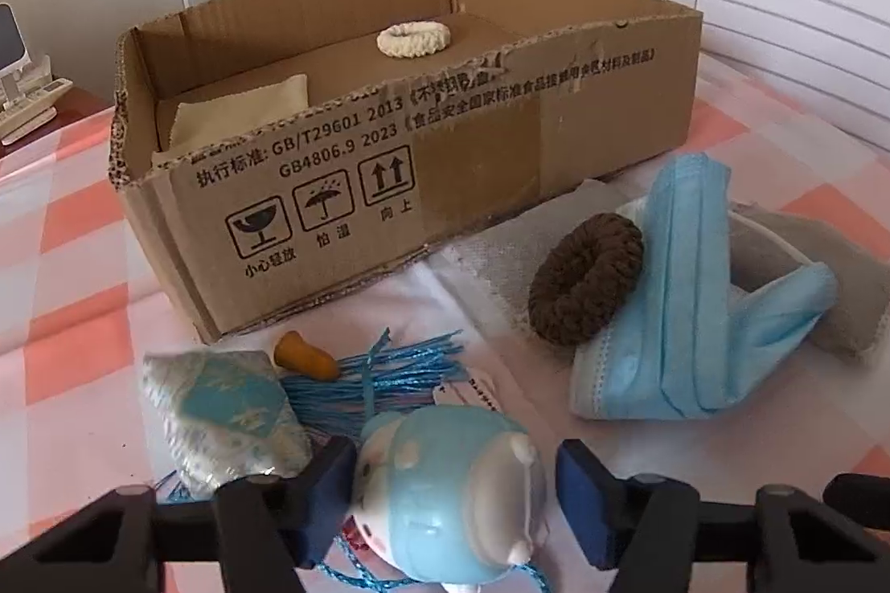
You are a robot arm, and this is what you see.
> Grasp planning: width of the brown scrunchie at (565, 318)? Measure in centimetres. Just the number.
4.8
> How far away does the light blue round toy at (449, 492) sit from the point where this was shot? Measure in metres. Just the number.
0.120
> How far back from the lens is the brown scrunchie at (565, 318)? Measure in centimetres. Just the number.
18.6
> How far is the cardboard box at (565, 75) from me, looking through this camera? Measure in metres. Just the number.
0.221
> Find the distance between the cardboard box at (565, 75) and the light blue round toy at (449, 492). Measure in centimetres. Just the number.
17.0
